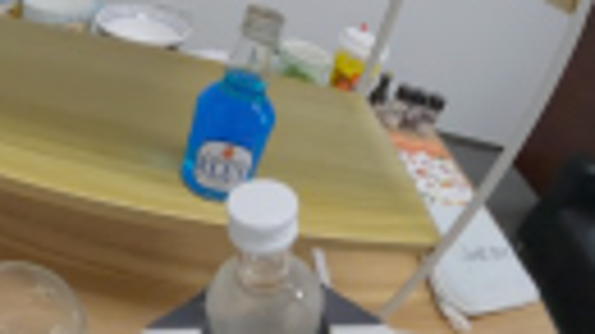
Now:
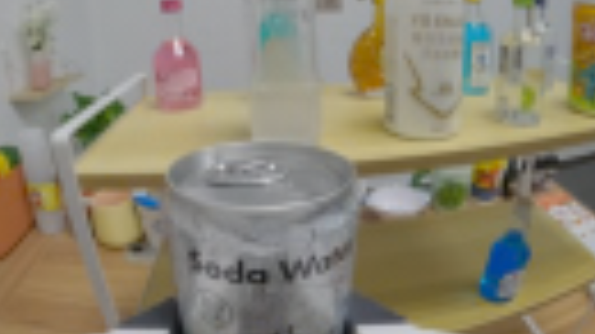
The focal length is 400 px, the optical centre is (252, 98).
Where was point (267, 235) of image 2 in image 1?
moved
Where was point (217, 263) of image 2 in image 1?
moved
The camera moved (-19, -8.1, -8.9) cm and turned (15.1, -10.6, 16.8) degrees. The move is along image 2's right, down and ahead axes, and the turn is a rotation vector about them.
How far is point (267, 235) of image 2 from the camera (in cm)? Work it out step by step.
In image 1: it moved, so can't triangulate
Estimated depth ≈ 8.0 cm
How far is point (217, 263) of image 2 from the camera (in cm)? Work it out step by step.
In image 1: it moved, so can't triangulate
Estimated depth ≈ 8.3 cm
